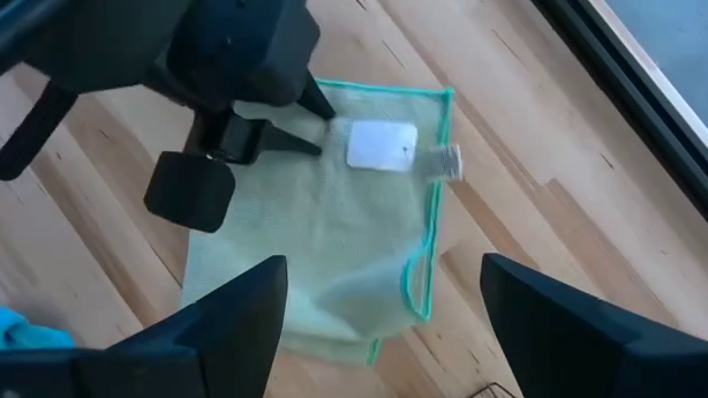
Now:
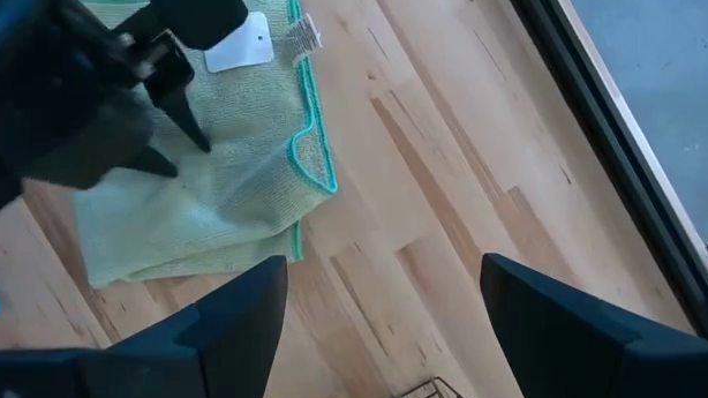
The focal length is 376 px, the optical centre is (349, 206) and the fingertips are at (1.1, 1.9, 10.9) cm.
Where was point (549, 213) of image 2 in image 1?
[594, 203]
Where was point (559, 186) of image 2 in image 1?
[602, 172]
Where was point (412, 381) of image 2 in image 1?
[468, 388]
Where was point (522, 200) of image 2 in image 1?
[563, 192]
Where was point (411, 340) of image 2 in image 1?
[462, 347]
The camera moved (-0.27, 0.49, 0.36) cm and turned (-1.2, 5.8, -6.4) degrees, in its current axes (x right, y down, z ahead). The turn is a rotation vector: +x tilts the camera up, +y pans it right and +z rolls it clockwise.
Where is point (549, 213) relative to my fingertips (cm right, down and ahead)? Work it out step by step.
Same point in image 1: (594, 203)
Lens distortion: small
Corrected for the turn = (594, 203) rotated by (1.2, -5.8, 6.4) degrees = (542, 219)
Shift in x = 542 - 549 = -7 px, too small to triangulate
Depth ≈ 30.4 cm
Right of the camera = (x - centre x) · depth / focal length = (549 - 349) · 30.4 / 376 = 16.2 cm
Down from the camera = (y - centre y) · depth / focal length = (213 - 206) · 30.4 / 376 = 0.6 cm
From the fingertips = (right, down, depth) - fingertips = (16.2, 0.6, 30.4) - (1.1, 1.9, 10.9) = (15.1, -1.3, 19.5) cm
Is that point where the fingertips would close? no
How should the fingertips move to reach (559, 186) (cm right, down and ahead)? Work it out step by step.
Same point in image 1: (602, 172)
Lens distortion: small
Corrected for the turn = (602, 172) rotated by (1.2, -5.8, 6.4) degrees = (553, 191)
Shift in x = 553 - 559 = -6 px, too small to triangulate
Depth ≈ 30.4 cm
Right of the camera = (x - centre x) · depth / focal length = (559 - 349) · 30.4 / 376 = 17.0 cm
Down from the camera = (y - centre y) · depth / focal length = (186 - 206) · 30.4 / 376 = -1.6 cm
From the fingertips = (right, down, depth) - fingertips = (17.0, -1.6, 30.4) - (1.1, 1.9, 10.9) = (15.9, -3.5, 19.5) cm
Is that point where the fingertips would close? no
